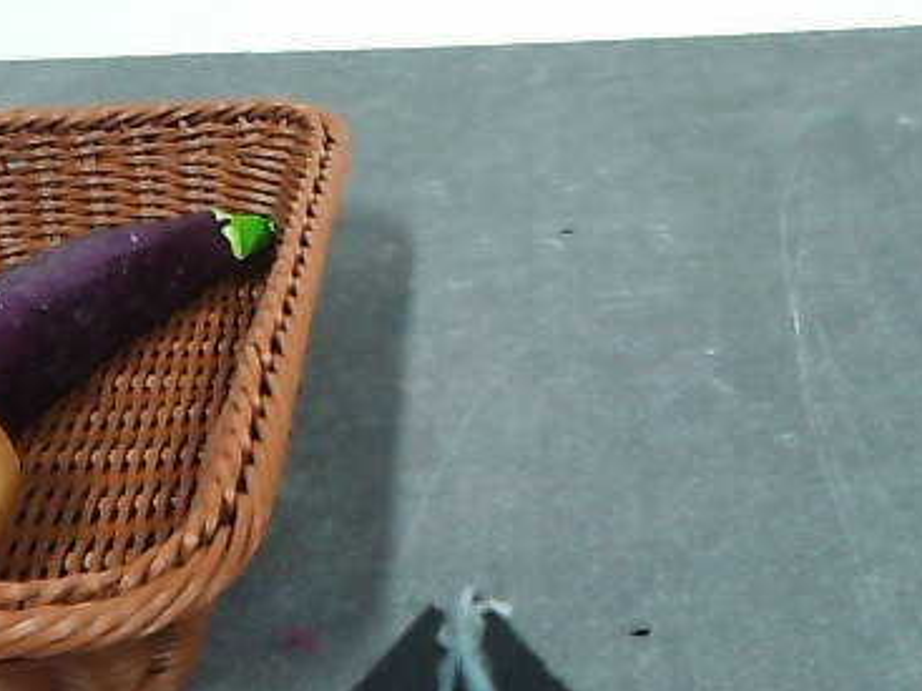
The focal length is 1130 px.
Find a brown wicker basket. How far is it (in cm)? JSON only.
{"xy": [154, 466], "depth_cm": 33.8}
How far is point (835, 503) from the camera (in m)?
0.336
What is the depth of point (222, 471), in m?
0.250
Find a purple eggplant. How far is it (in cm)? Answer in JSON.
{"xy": [18, 337], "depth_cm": 33.3}
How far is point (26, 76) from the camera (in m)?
0.683
